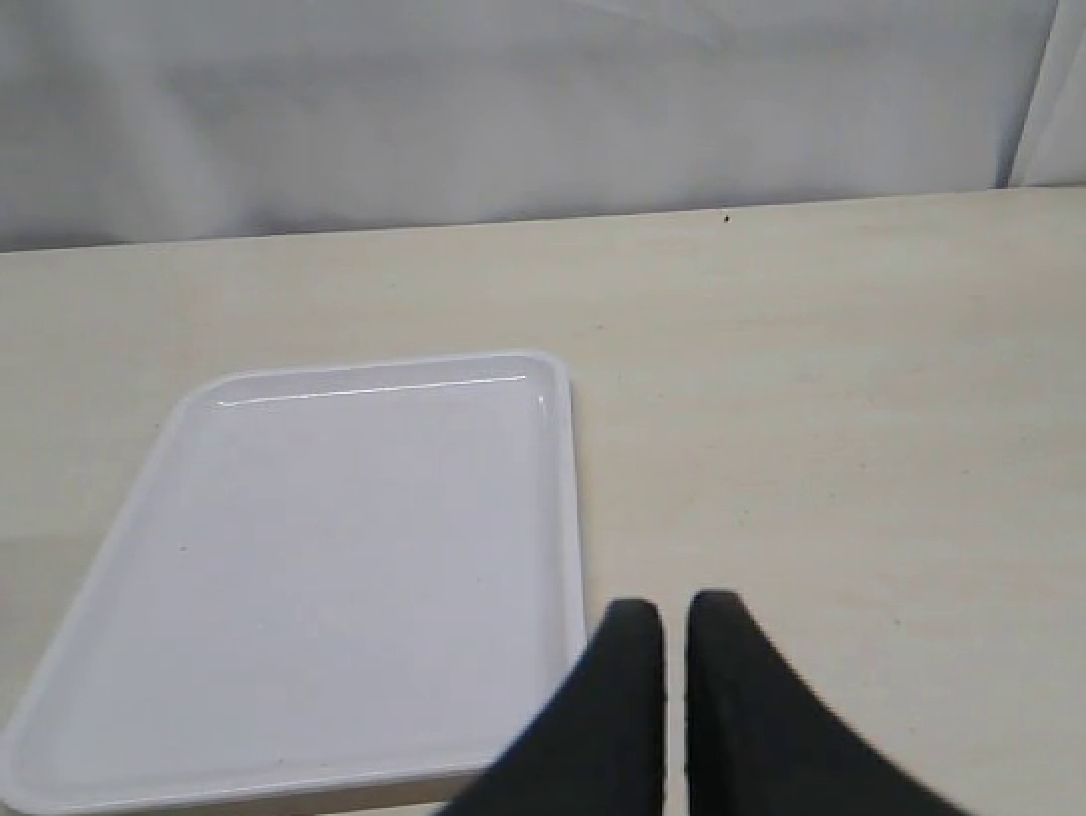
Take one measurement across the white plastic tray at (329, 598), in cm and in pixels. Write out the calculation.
True size: about 19.6 cm
Edge pixels: (75, 602), (578, 561)
Apparent size = sqrt((578 - 75)^2 + (602 - 561)^2) = 505 px
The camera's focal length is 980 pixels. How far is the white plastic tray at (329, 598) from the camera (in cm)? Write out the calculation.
Distance = focal length * true size / apparent size = 980 * 19.6 / 505 = 38.0 cm
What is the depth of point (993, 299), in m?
0.56
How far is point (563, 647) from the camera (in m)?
0.36
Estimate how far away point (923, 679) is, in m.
0.34
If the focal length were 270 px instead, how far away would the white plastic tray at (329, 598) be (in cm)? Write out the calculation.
Distance = focal length * true size / apparent size = 270 * 19.6 / 505 = 10.5 cm
